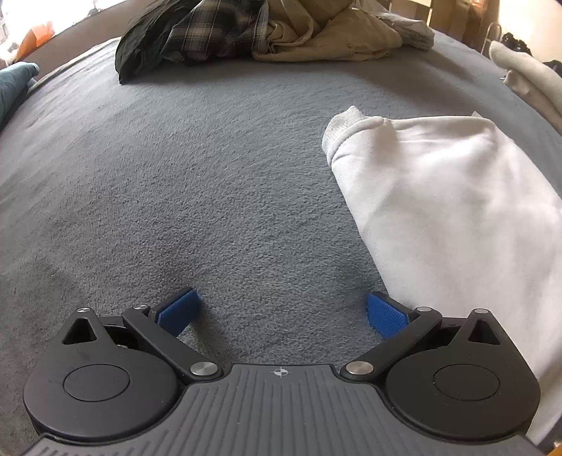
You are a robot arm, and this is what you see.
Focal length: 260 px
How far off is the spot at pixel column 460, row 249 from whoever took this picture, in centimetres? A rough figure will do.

13 cm

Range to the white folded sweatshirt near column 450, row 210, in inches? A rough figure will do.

6 in

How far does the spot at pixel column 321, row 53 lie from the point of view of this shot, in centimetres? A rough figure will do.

29 cm

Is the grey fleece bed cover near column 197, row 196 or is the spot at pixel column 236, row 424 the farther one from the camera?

the grey fleece bed cover near column 197, row 196

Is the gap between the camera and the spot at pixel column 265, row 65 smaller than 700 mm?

yes

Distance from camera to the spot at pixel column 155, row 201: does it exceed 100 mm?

yes

